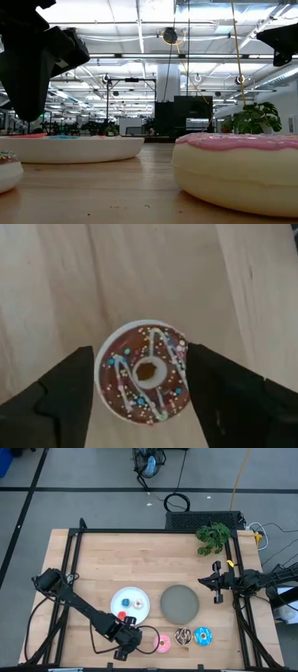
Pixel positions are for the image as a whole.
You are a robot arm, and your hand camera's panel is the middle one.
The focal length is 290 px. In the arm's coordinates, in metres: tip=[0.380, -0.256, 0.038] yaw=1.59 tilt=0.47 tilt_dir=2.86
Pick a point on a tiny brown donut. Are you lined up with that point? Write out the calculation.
Tiny brown donut: at (145, 372)
Spot straight below the gripper: (124, 347)
Gap right in the image ≈ 0.010 m
Gap up in the image ≈ -0.011 m
Image right, in the arm's axes = (cos(yaw), sin(yaw)) = (cos(1.59), sin(1.59)) = (-0.019, 1.000)
Image up, in the arm's axes = (-sin(yaw), cos(yaw)) = (-1.000, -0.019)
Move = gap right × image right + gap up × image up = 0.010 × (-0.019, 1.000) + (-0.011) × (-1.000, -0.019) = (0.011, 0.010) m
Goal = tip + move = (0.380, -0.256) + (0.011, 0.010) = (0.391, -0.246) m
Length of the move = √(0.011² + 0.010²) = 0.015 m
Lined up (within 0.02 m)? 0.015 < 0.02, so yes
